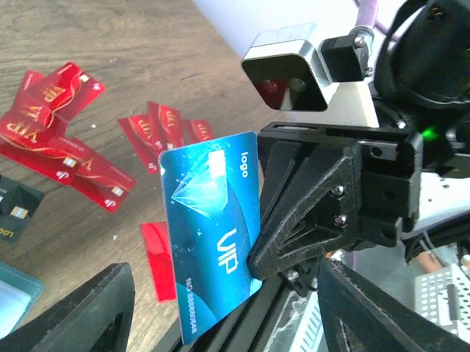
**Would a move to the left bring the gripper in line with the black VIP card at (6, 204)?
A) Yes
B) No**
A

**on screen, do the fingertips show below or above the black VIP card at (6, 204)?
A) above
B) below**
B

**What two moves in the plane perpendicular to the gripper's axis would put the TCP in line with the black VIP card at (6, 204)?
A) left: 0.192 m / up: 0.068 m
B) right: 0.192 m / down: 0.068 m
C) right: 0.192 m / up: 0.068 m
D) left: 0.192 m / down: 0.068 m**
D

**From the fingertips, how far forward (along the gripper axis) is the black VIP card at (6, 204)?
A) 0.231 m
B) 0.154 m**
B

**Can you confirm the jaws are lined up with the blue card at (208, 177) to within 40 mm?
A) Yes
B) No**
A

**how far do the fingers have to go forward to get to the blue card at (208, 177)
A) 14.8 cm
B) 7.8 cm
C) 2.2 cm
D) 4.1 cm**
D

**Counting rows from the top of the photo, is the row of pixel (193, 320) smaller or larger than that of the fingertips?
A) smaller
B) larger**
B

